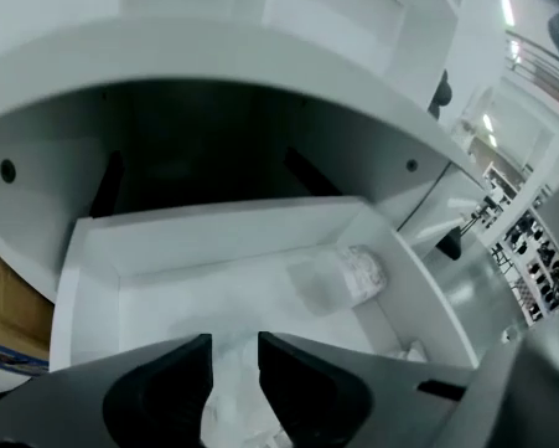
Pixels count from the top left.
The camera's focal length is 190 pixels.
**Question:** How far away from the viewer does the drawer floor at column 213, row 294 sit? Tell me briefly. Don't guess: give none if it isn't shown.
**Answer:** 17.3 cm from the camera.

